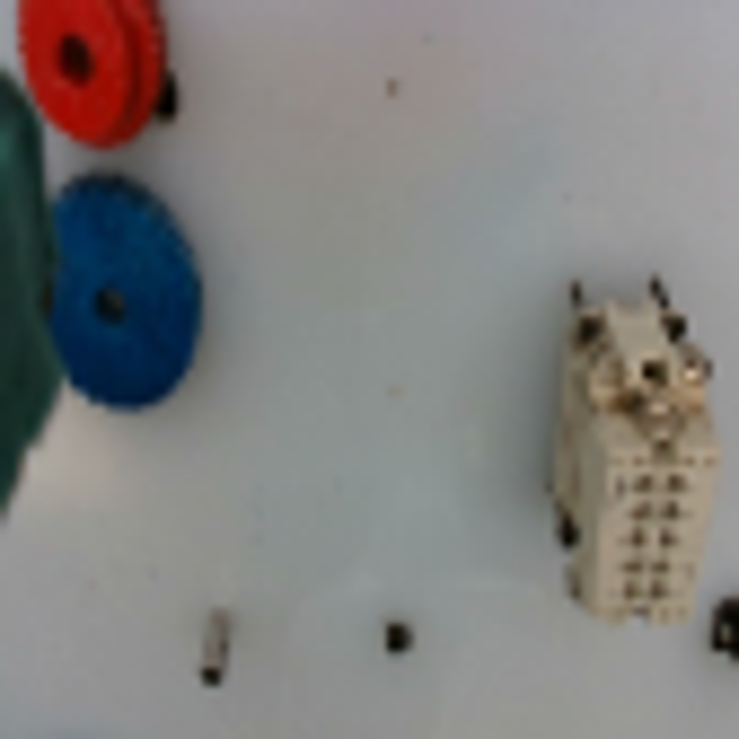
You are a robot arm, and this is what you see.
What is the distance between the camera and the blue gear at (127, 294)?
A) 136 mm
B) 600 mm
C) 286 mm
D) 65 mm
C)
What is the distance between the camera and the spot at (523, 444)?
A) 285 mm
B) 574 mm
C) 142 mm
A)
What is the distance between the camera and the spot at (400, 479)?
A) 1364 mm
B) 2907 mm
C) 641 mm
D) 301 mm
D)
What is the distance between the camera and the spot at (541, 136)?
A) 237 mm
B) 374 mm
A)
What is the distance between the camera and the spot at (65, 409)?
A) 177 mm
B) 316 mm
B)
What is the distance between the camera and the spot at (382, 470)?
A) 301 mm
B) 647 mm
A)
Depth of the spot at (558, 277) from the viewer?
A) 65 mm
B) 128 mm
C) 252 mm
C)
